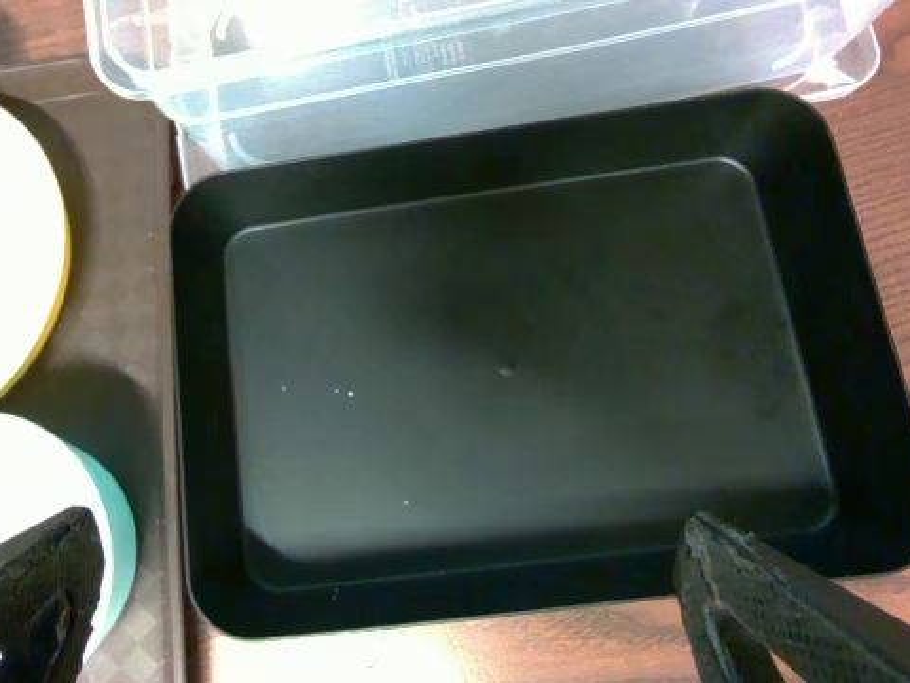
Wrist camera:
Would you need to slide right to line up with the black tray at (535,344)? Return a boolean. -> True
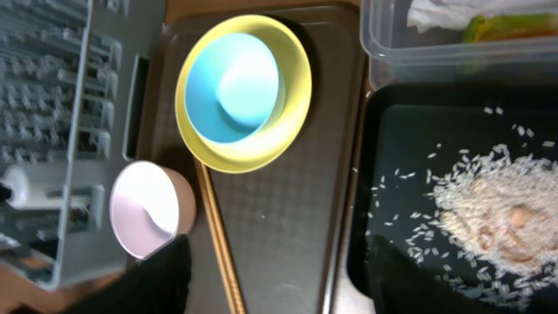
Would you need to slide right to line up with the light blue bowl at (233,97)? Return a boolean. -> False
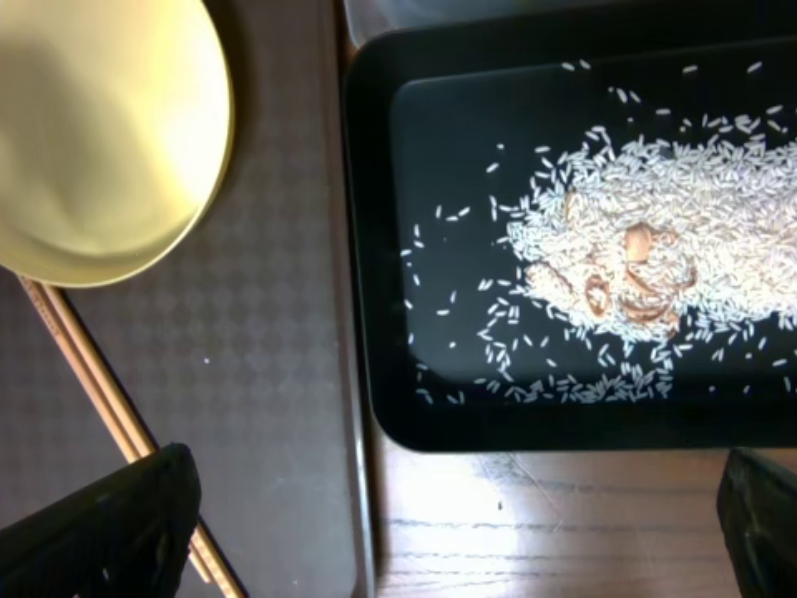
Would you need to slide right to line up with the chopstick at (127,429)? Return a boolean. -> False
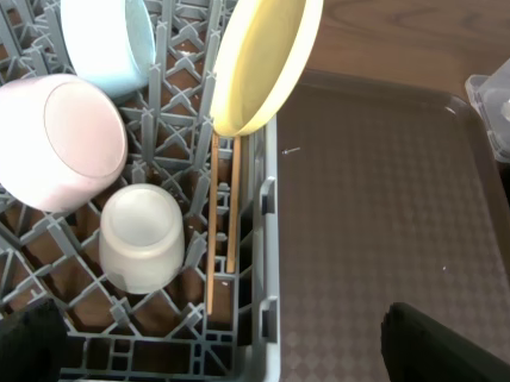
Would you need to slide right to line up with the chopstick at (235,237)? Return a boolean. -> True
